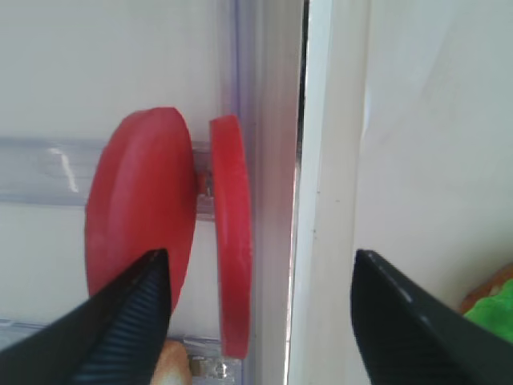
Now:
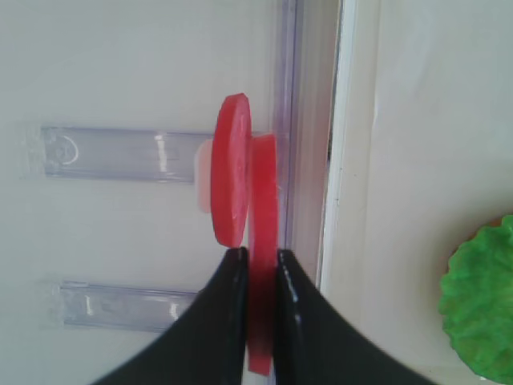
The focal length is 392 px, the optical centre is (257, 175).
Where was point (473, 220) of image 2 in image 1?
[496, 258]
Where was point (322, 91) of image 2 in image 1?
[289, 86]
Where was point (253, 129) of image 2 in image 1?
[193, 139]
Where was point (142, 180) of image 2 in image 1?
[50, 205]
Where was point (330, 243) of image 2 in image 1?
[305, 283]
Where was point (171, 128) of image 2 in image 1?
[79, 137]
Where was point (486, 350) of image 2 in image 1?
out of view
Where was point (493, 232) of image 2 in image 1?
out of view
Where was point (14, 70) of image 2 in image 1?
out of view
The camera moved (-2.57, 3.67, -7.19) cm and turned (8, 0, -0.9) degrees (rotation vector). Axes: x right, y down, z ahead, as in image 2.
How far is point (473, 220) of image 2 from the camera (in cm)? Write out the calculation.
In image 1: (496, 258)
Lens distortion: small
Corrected for the turn = (496, 258) rotated by (-8, 0, 0.9) degrees = (504, 321)
Parallax in y = 321 - 220 = 101 px
Pixels from centre = 321 - 175 = 146 px
Depth = (focal length * move down - pixels from centre * move ahead) / parallax = (392 * 3.67 - 146 * (-7.19)) / 101 = (1438.64 - (-1049.74)) / 101 = 2488.38 / 101 = 24.6 cm
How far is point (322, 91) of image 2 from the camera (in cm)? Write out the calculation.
In image 1: (289, 86)
Lens distortion: small
Corrected for the turn = (289, 86) rotated by (-8, 0, 0.9) degrees = (289, 143)
Parallax in y = 143 - 91 = 52 px
Pixels from centre = 143 - 175 = -32 px
Depth = (focal length * move down - pixels from centre * move ahead) / parallax = (392 * 3.67 - (-32) * (-7.19)) / 52 = (1438.64 - 230.08) / 52 = 1208.56 / 52 = 23.2 cm
